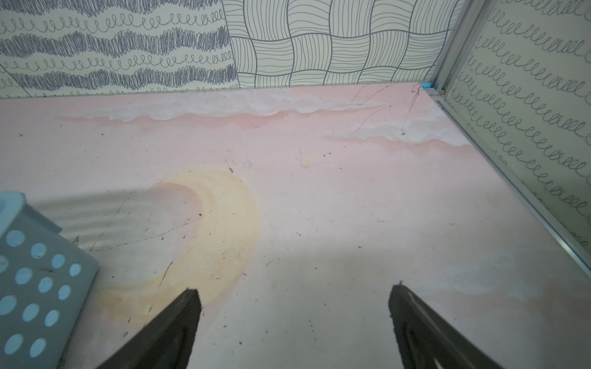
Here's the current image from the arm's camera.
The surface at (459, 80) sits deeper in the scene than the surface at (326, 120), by 7.6 cm.
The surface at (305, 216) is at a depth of 20.8 cm.
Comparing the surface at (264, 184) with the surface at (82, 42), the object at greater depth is the surface at (82, 42).
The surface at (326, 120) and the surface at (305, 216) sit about 16.1 cm from each other.
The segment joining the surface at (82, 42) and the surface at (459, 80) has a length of 66.8 cm.
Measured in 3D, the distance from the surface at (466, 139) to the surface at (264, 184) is 27.2 cm.
